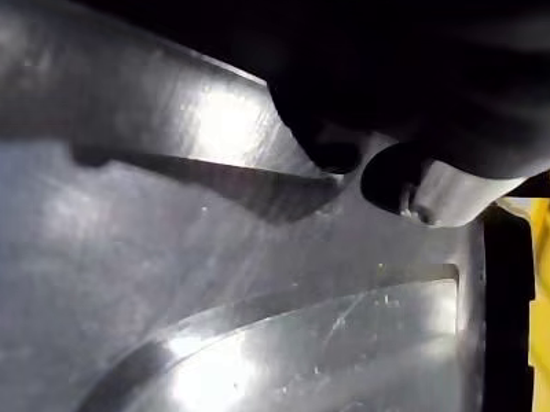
am i right that the spot at (24, 199) is further from camera than the spot at (268, 172)
Answer: no
What's the range from the camera to the spot at (237, 311) (m)?
Answer: roughly 0.11 metres
From the camera, how far is the spot at (301, 159) (m)?
Answer: roughly 0.10 metres
Roughly how far is the spot at (24, 199) from the spot at (301, 159) in the actual scene (m)?
Answer: roughly 0.06 metres
How far does the spot at (28, 125) lie from the point of view of this shot (m)?
Answer: roughly 0.08 metres
